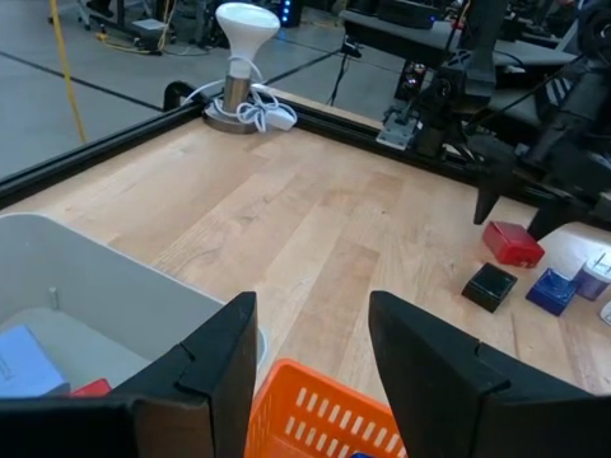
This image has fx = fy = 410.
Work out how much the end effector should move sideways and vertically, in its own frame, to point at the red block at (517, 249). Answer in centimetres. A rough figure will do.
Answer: right by 27 cm; down by 12 cm
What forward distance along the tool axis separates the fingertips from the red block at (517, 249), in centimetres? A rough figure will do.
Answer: 34 cm
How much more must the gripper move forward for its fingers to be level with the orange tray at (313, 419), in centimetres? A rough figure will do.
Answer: 10 cm
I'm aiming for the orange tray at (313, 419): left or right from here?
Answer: right
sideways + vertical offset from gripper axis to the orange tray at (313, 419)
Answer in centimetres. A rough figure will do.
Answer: right by 1 cm; down by 13 cm
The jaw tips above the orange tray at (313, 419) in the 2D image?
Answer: yes
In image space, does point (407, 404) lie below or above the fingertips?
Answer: below
